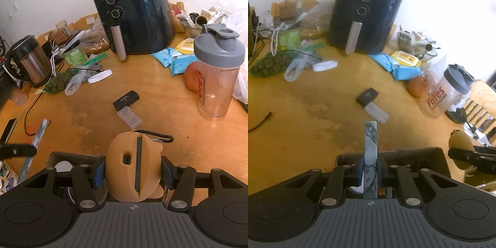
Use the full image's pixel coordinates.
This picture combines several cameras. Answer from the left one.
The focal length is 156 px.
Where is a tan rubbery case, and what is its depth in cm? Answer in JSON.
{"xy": [129, 165], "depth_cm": 10.8}
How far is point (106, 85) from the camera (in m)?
0.502
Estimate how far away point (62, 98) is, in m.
0.536
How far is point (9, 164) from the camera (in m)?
0.414
